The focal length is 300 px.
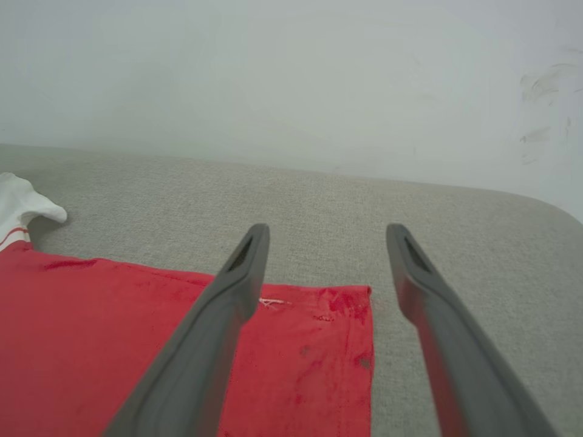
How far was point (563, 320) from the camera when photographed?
20.8 centimetres

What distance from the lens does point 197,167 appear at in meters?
0.414

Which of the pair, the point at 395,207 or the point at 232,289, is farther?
the point at 395,207

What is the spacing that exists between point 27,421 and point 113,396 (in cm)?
4.5

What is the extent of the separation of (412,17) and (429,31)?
0.034 meters

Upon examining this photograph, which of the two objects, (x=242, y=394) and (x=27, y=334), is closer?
(x=242, y=394)

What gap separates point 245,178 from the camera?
1.262 feet

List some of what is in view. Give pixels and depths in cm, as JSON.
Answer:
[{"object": "pale wall", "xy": [325, 79], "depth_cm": 50.8}]

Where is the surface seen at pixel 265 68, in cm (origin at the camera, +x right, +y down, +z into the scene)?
(-4.5, -26.3, 52.0)

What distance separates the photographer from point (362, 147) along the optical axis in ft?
1.859

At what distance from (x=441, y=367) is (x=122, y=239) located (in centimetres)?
28.8

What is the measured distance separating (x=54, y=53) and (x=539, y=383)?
33.55 inches

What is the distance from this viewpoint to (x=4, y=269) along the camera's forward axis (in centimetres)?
25.4

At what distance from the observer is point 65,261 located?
0.834 feet

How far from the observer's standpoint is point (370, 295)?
22.8cm

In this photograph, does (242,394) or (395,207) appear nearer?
(242,394)

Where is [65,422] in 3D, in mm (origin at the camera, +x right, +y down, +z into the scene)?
(-123, 112, 168)

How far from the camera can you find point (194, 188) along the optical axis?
359 millimetres
